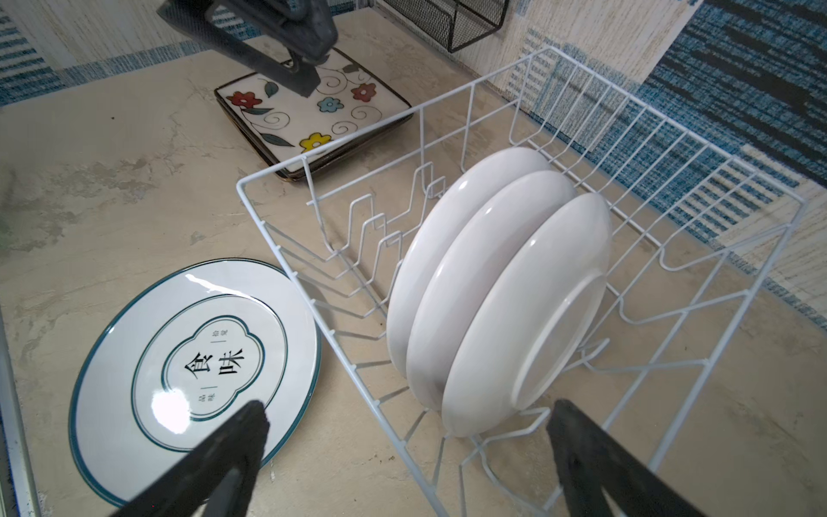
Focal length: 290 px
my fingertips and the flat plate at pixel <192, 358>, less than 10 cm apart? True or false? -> false
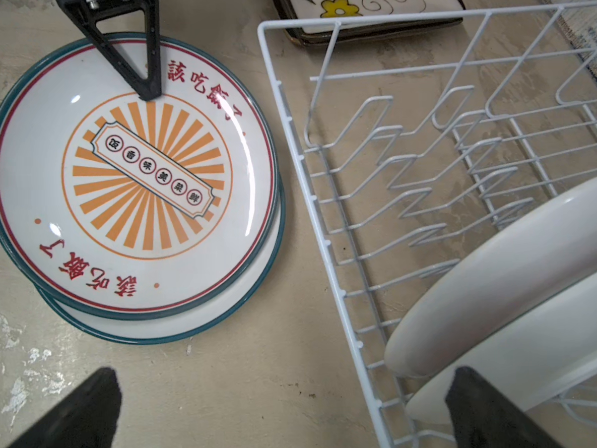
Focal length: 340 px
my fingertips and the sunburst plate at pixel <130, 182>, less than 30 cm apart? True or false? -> true
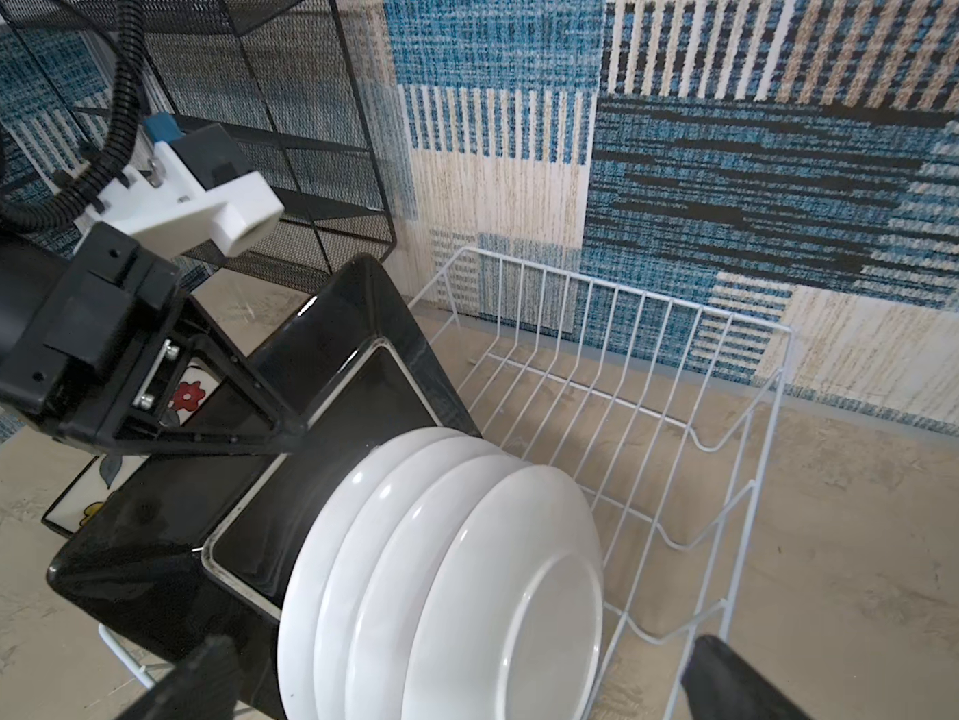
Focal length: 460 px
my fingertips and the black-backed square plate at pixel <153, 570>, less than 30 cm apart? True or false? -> true
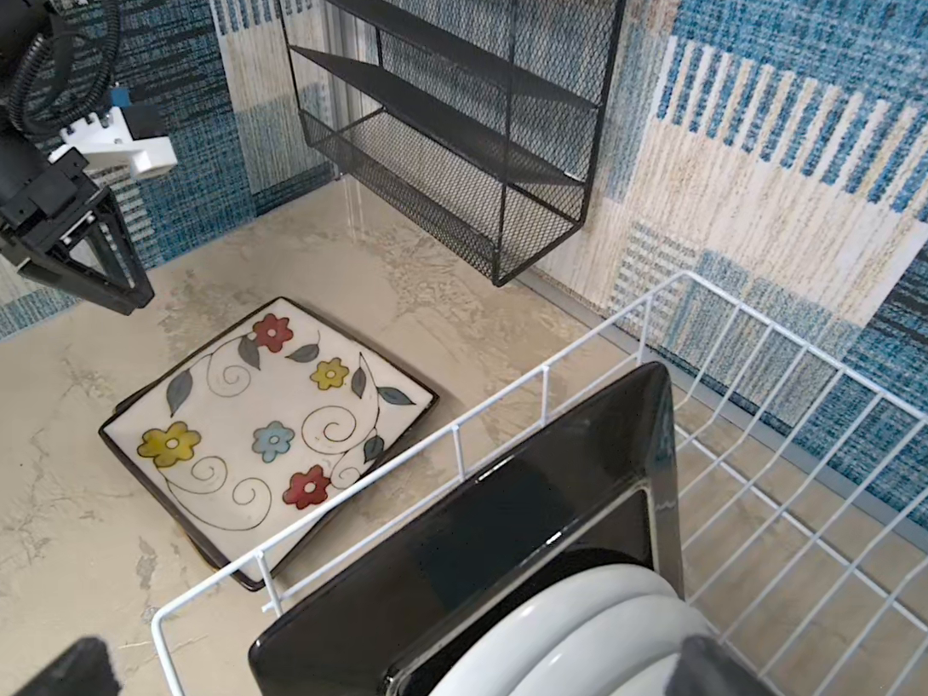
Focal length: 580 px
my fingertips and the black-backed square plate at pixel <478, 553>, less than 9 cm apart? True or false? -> false
